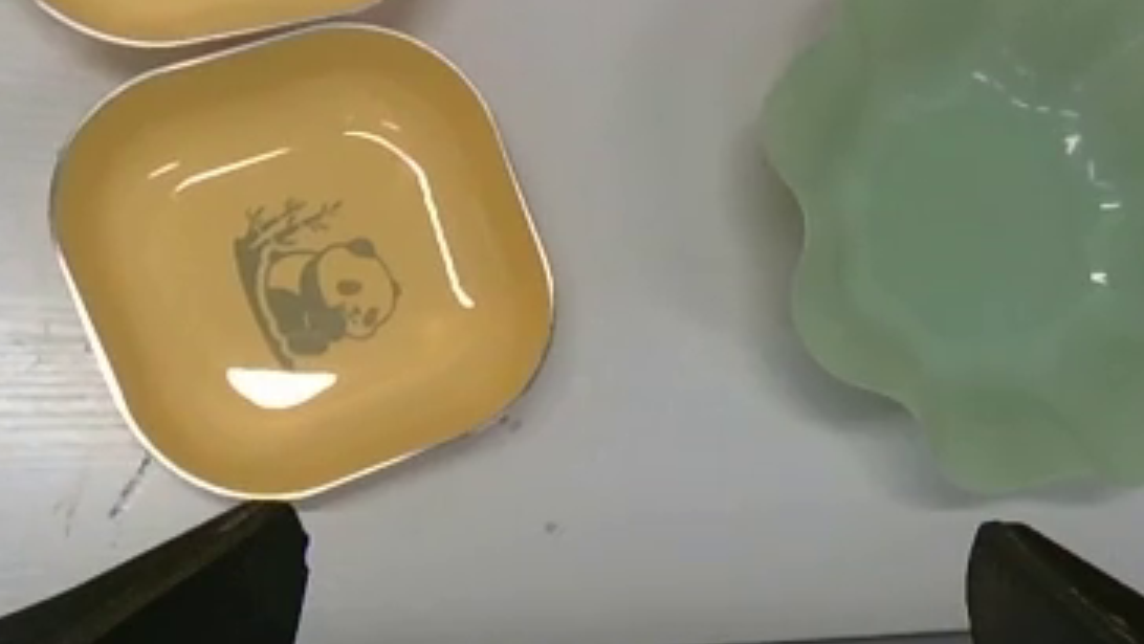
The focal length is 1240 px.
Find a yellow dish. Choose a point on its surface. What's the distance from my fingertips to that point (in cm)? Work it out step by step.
Where the fingertips would meet: pixel (628, 536), depth ≈ 14.9 cm
Yellow dish: pixel (312, 284), depth ≈ 42.5 cm
Forward = object depth - fingertip depth = 42.5 - 14.9 = 27.6 cm
Right of the fingertips ≈ -12.0 cm
Down from the fingertips ≈ -5.6 cm
Distance = √(forward² + right² + down²) = √(27.6² + (-12.0)² + (-5.6)²) = 30.6 cm
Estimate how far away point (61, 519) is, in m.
0.40
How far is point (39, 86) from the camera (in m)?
0.41
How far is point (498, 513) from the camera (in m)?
0.44
